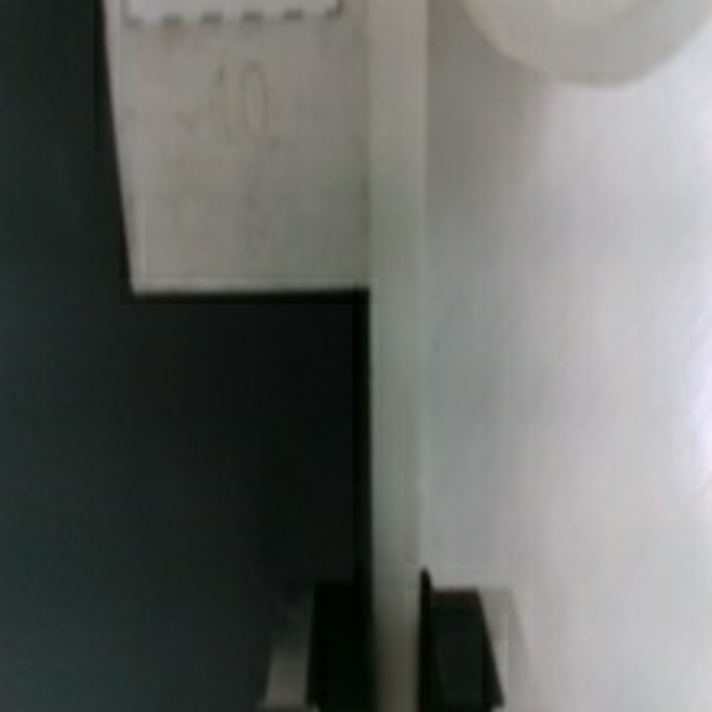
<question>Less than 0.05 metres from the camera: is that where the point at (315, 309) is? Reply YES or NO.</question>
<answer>NO</answer>
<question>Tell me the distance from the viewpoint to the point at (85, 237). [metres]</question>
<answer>about 0.097 metres</answer>
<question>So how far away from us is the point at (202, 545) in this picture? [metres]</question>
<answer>about 0.109 metres</answer>
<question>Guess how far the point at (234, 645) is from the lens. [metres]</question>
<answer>about 0.114 metres</answer>
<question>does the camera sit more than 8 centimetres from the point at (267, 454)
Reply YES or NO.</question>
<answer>YES</answer>
